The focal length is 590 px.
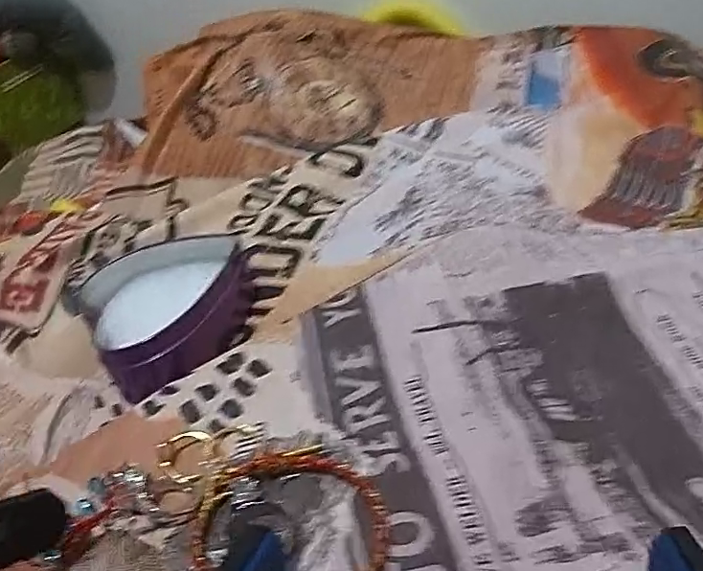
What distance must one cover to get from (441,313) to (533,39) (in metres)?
0.666

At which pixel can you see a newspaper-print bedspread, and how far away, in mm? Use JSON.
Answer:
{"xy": [670, 376], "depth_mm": 208}

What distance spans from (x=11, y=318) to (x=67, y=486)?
22.3 cm

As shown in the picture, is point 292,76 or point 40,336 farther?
point 292,76

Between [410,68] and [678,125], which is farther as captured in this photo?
[410,68]

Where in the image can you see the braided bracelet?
(374, 519)

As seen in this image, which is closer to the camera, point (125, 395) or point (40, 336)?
point (125, 395)

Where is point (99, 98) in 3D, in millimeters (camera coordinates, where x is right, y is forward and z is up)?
(-813, 1702, 612)

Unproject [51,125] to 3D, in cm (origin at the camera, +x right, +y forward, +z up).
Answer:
(-91.0, 157.4, 50.3)

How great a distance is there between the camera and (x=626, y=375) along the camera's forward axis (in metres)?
0.212

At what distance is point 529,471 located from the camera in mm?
172

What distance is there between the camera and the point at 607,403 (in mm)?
200

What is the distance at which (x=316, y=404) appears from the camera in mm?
206

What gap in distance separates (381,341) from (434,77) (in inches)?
21.55

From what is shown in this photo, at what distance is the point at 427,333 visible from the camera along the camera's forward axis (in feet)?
0.747

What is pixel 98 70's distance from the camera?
5.389 feet

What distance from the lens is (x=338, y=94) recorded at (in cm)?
63.5

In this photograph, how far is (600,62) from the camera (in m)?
0.635

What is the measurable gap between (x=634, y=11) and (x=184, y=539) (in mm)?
1414
